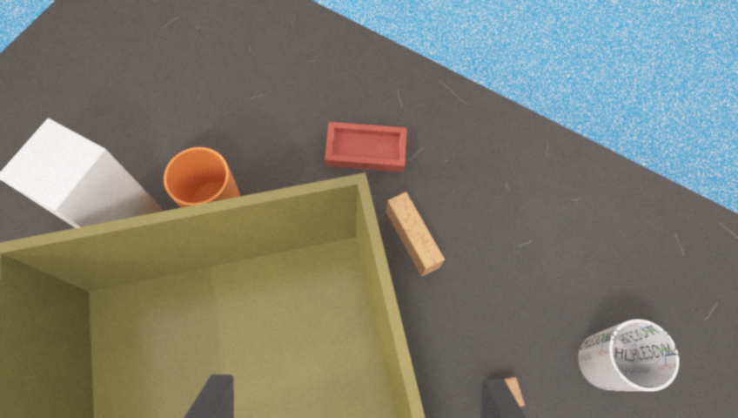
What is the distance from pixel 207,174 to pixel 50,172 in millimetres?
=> 140
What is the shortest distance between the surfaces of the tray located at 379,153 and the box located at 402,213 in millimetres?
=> 32
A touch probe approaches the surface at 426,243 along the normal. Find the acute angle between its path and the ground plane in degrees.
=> 90
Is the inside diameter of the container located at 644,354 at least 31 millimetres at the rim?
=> Yes.
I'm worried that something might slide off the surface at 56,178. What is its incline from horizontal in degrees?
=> 0
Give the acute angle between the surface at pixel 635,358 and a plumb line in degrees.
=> 3
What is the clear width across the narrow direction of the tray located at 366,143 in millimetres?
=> 29
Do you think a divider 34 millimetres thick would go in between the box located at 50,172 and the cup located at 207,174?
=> No.
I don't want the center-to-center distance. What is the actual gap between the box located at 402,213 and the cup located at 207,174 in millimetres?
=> 130
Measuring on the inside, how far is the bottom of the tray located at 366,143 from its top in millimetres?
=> 8
